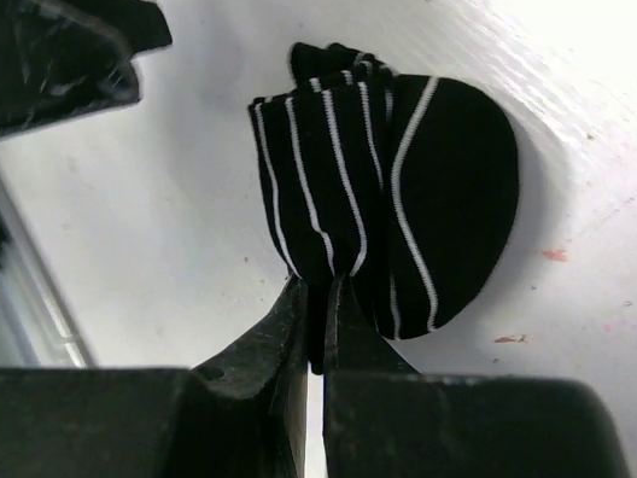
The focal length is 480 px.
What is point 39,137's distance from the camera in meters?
0.304

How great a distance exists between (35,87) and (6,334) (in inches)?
15.02

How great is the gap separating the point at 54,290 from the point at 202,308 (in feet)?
0.533

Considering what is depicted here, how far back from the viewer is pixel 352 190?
132mm

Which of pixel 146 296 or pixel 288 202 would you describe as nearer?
pixel 288 202

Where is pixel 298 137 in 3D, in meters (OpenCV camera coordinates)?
(-0.006, -0.029, 0.134)

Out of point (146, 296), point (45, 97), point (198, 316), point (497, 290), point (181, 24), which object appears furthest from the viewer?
point (146, 296)

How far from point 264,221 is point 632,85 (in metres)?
0.127

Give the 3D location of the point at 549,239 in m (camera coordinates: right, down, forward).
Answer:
(0.060, 0.000, 0.119)

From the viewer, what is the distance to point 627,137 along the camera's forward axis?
0.342 ft

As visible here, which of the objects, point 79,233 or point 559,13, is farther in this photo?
point 79,233

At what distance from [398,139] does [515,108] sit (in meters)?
0.031

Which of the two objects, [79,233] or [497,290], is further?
[79,233]

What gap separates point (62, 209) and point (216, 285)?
0.150 m

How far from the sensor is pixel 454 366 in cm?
14.3

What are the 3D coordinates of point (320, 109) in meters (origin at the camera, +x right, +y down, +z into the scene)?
(0.001, -0.036, 0.130)

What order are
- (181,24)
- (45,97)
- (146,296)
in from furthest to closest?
1. (146,296)
2. (181,24)
3. (45,97)

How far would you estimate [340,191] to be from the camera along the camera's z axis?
133mm

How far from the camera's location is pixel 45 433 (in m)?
0.032

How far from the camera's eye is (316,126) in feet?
0.431

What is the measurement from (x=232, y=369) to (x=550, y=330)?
0.088 metres

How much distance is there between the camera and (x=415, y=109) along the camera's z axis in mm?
128

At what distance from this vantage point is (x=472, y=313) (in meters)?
0.137
